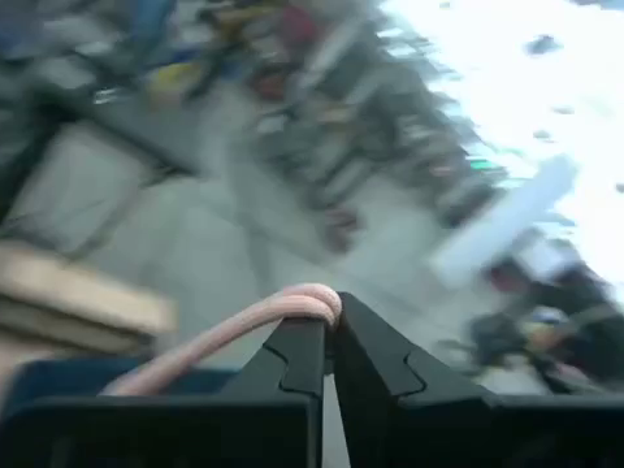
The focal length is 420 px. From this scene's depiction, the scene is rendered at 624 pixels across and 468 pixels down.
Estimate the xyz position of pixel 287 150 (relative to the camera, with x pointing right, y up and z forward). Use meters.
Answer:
(-0.211, 0.713, 3.595)

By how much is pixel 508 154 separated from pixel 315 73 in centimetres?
158.3

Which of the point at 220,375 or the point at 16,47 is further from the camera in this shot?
the point at 16,47

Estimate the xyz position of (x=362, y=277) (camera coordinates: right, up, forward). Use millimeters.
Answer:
(413, -366, 3579)

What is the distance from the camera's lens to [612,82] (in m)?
2.690

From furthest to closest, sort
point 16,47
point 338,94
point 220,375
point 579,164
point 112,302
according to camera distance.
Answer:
point 338,94 > point 579,164 > point 16,47 > point 112,302 > point 220,375

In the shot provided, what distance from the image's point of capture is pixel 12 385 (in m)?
0.315

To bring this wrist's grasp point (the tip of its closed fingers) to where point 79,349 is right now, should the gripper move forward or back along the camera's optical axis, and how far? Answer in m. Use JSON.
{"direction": "forward", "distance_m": 0.524}

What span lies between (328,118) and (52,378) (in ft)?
11.059

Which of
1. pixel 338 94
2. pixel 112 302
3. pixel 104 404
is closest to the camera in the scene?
pixel 104 404

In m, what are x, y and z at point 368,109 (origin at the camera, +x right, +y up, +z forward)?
(0.453, 1.009, 3.469)

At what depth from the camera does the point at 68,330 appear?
25.17 inches

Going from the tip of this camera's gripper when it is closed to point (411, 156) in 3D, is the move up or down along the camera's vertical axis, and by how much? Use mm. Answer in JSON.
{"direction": "up", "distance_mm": 646}

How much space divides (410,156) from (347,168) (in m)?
0.510

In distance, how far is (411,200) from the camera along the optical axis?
3508 mm

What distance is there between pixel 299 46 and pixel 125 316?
3.030m

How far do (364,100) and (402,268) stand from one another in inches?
55.13

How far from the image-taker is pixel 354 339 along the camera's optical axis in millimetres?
78

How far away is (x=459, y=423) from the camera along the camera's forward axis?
0.137 feet

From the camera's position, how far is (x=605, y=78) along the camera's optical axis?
270.5 cm

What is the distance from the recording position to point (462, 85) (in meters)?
3.143

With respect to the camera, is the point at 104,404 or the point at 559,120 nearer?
the point at 104,404

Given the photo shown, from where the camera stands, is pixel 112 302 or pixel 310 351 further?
pixel 112 302

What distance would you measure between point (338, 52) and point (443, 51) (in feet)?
2.587

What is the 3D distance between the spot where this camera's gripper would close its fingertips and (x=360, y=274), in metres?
3.512

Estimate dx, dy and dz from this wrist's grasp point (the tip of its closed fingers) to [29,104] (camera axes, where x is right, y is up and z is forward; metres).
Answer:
(-0.578, 0.282, 0.706)

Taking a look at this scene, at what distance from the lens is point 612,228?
2.730 meters
